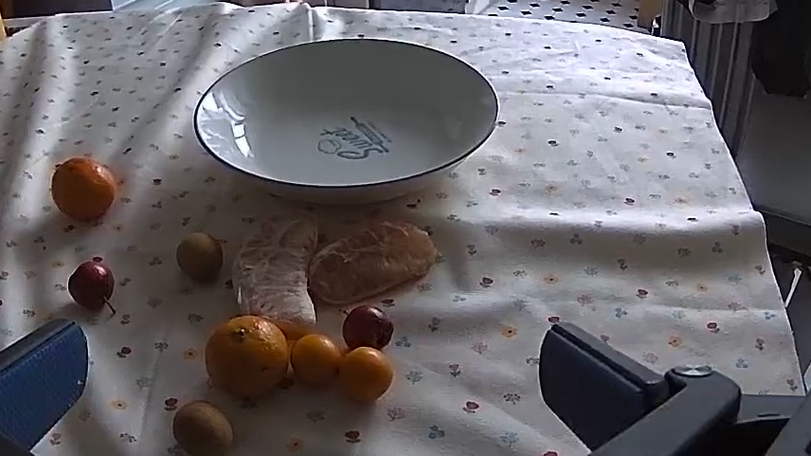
Does the big orange at x=248, y=356 or the white bowl at x=345, y=121 sit farther from the camera?
The white bowl.
Quick check: the big orange at x=248, y=356 wider than 9.1 centimeters? True or false?
False.
The counter at x=594, y=138 is how far from the camera?
48.5 centimeters.
